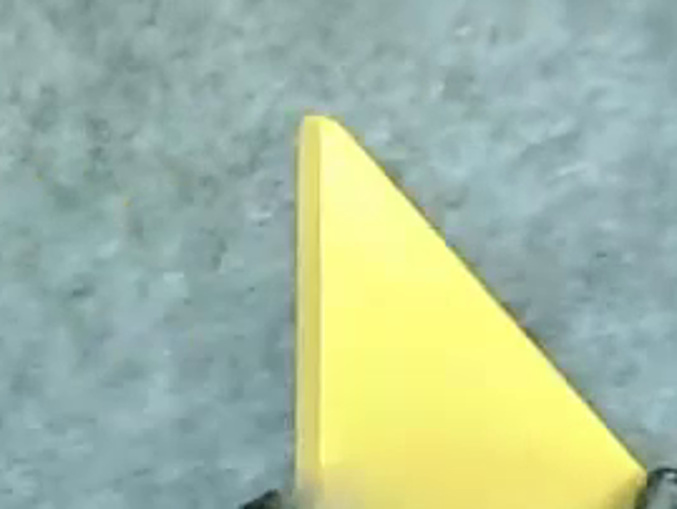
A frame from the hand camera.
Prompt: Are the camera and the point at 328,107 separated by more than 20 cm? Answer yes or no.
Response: no

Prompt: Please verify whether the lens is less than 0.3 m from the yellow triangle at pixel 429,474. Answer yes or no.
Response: yes

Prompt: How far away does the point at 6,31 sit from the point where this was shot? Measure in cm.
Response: Around 10.9 cm.

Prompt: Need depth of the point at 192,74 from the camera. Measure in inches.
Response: Its depth is about 4.3 in.

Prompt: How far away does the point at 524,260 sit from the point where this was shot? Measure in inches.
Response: The point at 524,260 sits about 4.5 in away.

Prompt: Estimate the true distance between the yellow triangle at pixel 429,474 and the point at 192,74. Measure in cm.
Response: Somewhere around 4.5 cm.

